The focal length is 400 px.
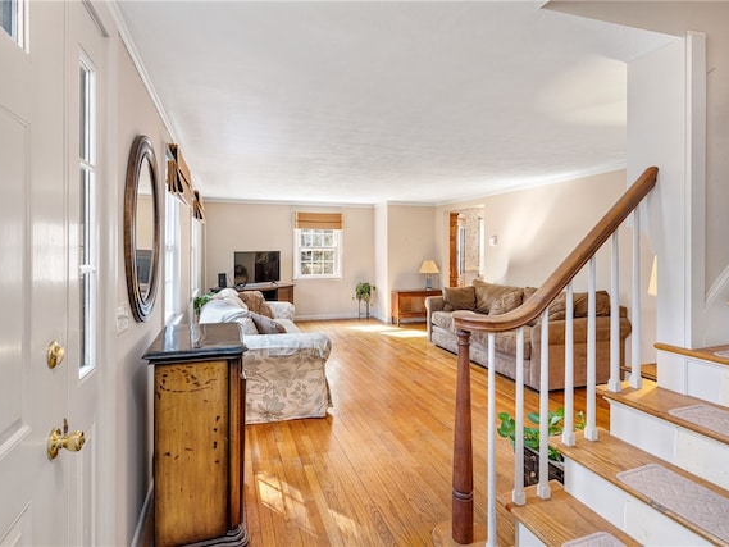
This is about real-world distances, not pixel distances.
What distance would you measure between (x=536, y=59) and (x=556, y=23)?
325mm

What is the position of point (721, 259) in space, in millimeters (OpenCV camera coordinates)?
(1484, -59, 1740)

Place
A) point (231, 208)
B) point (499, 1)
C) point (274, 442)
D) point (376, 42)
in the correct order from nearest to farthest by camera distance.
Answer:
1. point (499, 1)
2. point (376, 42)
3. point (274, 442)
4. point (231, 208)

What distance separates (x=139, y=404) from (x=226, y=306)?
77.1 inches

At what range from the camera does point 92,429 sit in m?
1.35

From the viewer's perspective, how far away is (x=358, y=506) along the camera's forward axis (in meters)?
2.19

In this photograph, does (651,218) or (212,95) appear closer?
(651,218)

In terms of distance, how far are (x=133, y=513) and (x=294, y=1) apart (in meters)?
2.29

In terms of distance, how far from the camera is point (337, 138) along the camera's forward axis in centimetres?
337

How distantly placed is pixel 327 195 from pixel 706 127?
18.0 ft

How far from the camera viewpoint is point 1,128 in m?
0.74

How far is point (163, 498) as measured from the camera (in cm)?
176

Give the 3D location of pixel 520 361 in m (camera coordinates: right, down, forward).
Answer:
(0.61, 0.35, 1.62)

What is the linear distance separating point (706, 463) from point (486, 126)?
2.44 metres

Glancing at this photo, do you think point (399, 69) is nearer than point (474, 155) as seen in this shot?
Yes

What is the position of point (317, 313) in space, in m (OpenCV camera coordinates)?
(-0.96, 0.79, 8.04)

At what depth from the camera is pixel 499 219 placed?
21.0 ft

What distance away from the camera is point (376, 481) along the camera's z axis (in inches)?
96.2

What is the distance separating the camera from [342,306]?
8.24m

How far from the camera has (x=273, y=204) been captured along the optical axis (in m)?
7.60

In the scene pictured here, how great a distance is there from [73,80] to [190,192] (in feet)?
9.83

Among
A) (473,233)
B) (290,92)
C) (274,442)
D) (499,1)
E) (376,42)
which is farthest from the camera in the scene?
(473,233)

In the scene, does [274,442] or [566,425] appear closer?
[566,425]
